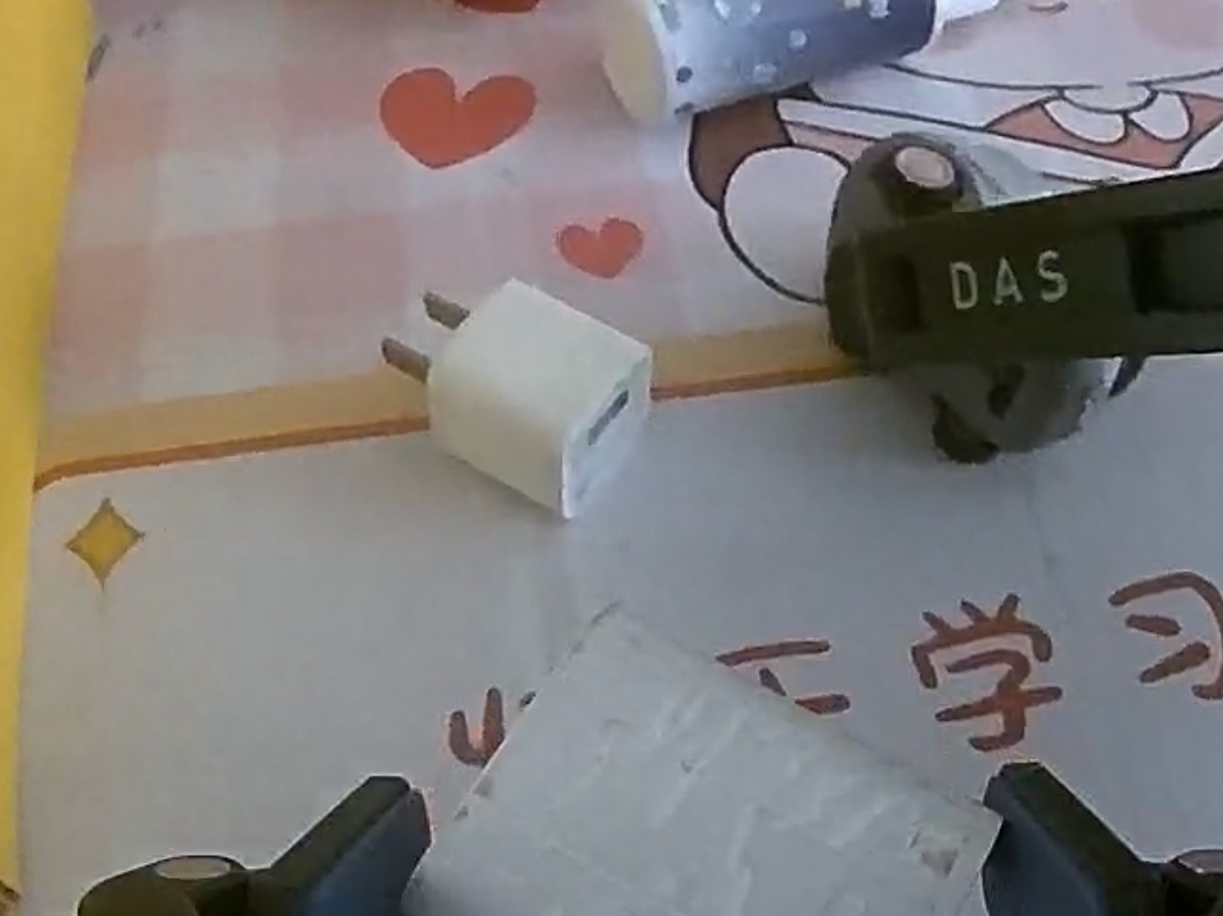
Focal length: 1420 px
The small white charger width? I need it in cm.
About 3.8 centimeters.

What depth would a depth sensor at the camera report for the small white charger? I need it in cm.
About 22.9 centimeters.

